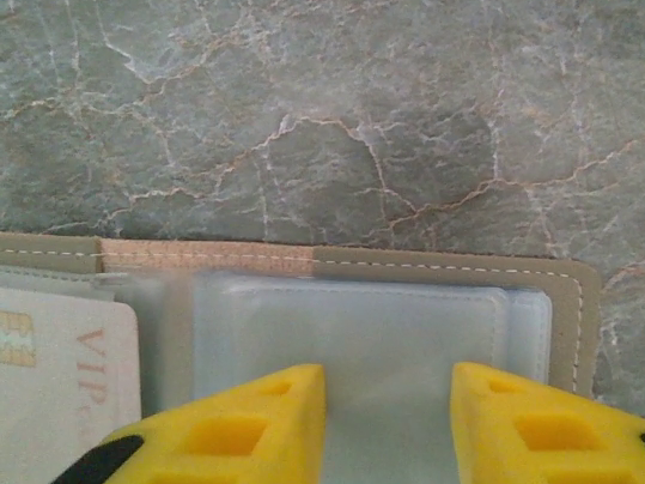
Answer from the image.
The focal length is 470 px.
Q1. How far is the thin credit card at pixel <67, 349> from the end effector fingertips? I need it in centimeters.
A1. About 6.6 cm from the thin credit card at pixel <67, 349>.

